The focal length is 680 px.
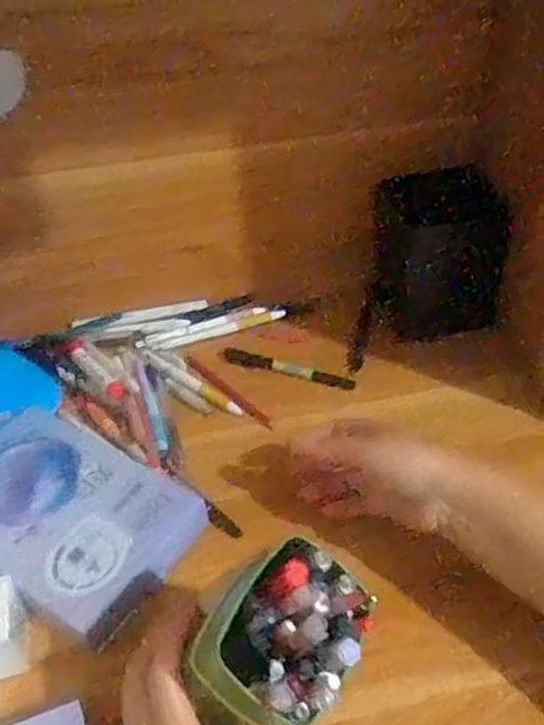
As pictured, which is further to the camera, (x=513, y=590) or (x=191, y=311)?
(x=191, y=311)

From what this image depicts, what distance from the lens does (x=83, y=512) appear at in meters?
0.532

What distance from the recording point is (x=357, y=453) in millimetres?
500

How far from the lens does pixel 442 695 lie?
1.464ft

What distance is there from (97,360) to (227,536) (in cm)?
23.5

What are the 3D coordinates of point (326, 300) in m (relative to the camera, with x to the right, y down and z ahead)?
(0.056, -0.064, 0.705)

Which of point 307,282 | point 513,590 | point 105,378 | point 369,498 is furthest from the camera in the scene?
point 307,282

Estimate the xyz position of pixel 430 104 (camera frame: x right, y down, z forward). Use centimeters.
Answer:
(13.3, -21.6, 56.5)

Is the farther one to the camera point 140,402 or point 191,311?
point 191,311

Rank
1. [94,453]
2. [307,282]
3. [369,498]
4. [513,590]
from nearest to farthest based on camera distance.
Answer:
[513,590], [369,498], [94,453], [307,282]

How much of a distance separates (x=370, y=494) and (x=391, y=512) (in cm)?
2.0

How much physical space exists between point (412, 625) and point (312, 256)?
37.0 cm

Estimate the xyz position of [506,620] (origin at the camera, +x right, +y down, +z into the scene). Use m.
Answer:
(0.155, 0.171, 0.443)

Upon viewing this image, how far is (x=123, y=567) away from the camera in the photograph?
0.496m

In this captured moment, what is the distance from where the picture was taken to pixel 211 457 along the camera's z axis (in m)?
0.602

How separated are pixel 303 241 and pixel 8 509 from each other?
14.69 inches

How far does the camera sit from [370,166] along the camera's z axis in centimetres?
62.7

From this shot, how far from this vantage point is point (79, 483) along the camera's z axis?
1.810 ft

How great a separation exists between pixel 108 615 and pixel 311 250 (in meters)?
0.396

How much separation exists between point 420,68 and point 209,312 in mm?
315

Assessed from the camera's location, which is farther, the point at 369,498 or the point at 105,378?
the point at 105,378

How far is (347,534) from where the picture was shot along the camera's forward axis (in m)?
0.516

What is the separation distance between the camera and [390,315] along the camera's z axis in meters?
0.669
